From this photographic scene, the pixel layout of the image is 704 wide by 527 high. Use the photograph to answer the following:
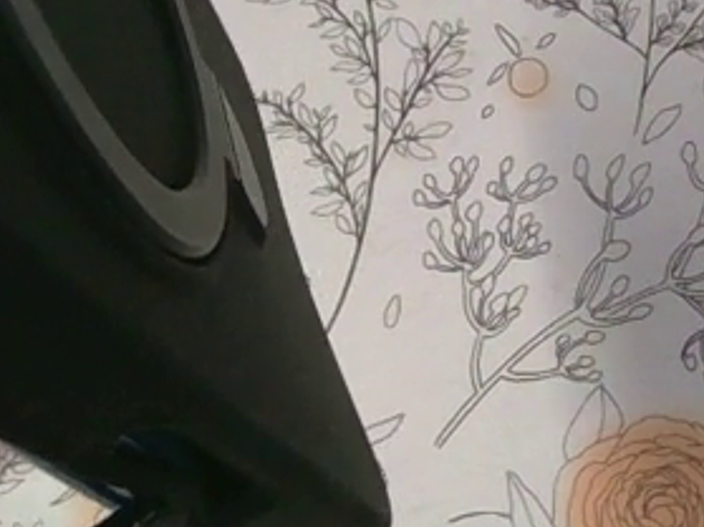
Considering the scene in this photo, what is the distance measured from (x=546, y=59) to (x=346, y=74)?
0.147ft

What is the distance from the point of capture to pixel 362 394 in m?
0.23

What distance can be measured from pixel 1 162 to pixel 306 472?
0.05 metres

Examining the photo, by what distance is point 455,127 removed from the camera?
235 millimetres

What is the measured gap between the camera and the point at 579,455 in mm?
214

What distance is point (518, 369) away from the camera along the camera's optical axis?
22.0 centimetres

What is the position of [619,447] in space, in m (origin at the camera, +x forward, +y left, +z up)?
(0.212, -0.053, -0.036)

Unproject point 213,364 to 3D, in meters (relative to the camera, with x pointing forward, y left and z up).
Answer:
(0.081, 0.009, -0.007)

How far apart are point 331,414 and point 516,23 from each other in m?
0.15

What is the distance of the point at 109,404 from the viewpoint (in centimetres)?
7.3

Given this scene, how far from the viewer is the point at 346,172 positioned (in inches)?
9.41

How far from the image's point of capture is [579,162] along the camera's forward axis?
0.23m

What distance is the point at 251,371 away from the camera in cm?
8.9

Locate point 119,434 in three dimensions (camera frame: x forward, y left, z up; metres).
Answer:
(0.077, 0.015, -0.011)

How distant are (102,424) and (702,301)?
0.16m

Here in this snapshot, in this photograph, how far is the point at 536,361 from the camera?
0.22 m
